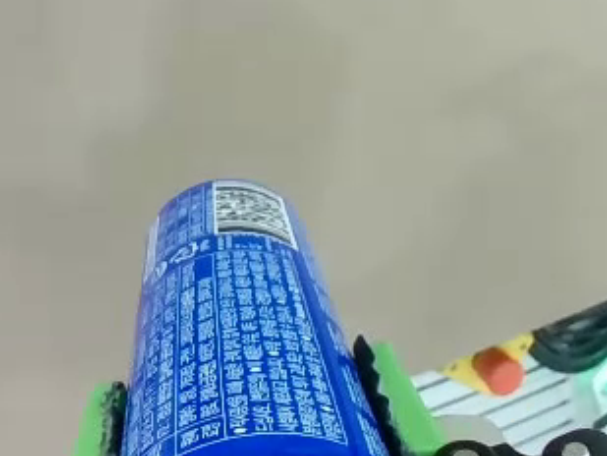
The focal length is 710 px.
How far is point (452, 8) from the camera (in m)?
0.483
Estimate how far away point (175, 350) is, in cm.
13.1
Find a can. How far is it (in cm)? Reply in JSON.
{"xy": [238, 364], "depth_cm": 12.2}
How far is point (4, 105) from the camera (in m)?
0.450
